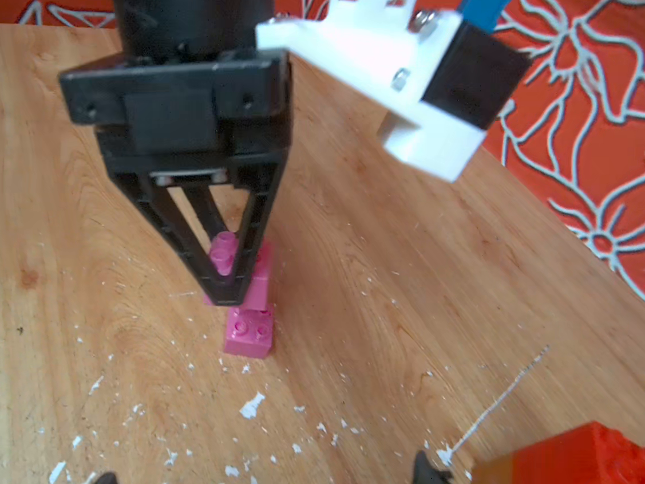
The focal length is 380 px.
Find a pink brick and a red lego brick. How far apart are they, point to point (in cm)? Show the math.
Pink brick: pixel (247, 341), depth ~ 26.5 cm
Red lego brick: pixel (586, 469), depth ~ 18.8 cm
Gap in the image plane ~ 17.7 cm
Depth gap = 26.5 - 18.8 = 7.7 cm
Straight-line distance = sqrt(gap in the image plane**2 + depth gap**2) = sqrt(17.7**2 + 7.7**2) = 19.3 cm
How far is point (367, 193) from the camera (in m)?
0.429
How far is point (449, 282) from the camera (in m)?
0.377
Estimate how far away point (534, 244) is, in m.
0.454
